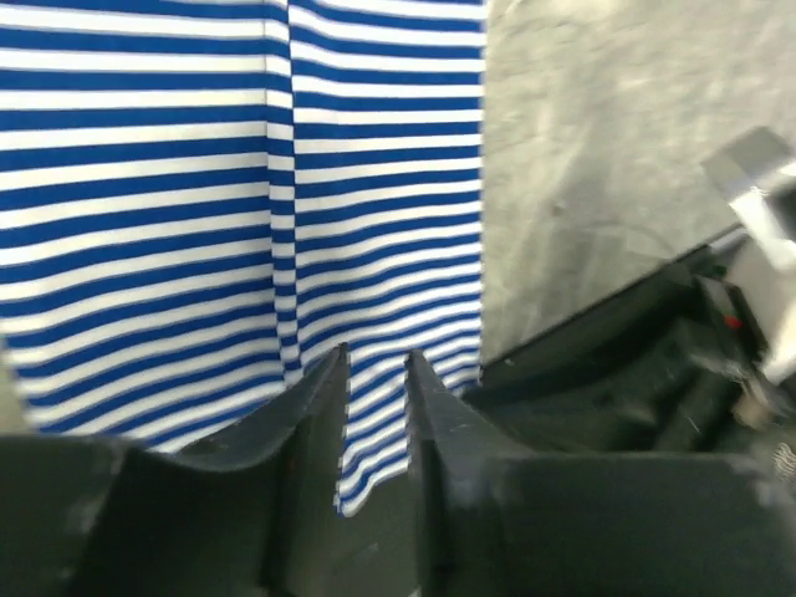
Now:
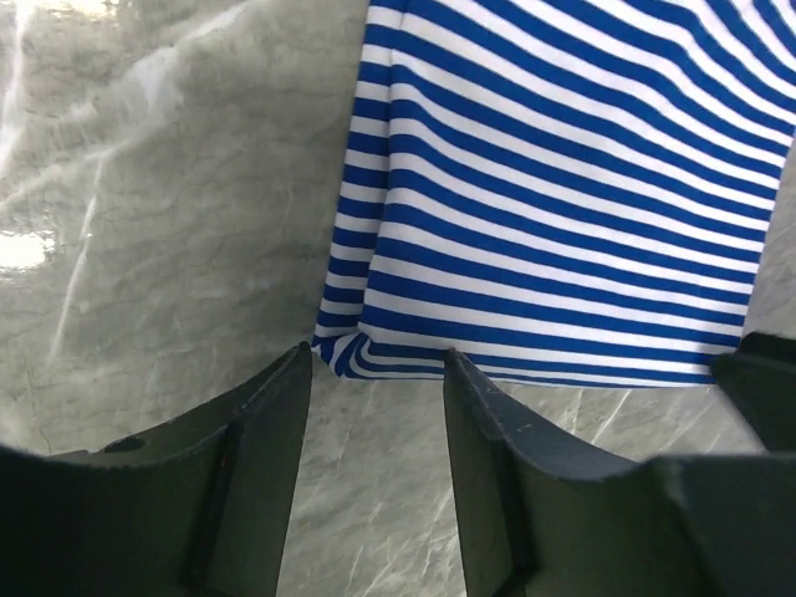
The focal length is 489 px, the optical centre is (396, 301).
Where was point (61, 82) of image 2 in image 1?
out of view
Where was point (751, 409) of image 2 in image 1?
moved
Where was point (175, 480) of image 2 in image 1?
on the gripper
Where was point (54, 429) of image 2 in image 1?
out of view
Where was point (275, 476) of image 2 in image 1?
on the gripper
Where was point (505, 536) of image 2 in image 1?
on the gripper
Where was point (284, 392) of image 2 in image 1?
on the gripper
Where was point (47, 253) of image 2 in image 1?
out of view
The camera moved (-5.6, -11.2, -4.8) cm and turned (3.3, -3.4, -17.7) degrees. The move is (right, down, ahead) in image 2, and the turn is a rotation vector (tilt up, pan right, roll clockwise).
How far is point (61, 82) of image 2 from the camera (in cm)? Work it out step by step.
Match in image 1: out of view, so can't triangulate
Estimated depth ~ 11.4 cm
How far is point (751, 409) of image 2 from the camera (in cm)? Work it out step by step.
Match in image 1: it moved, so can't triangulate
Estimated depth ~ 19.4 cm
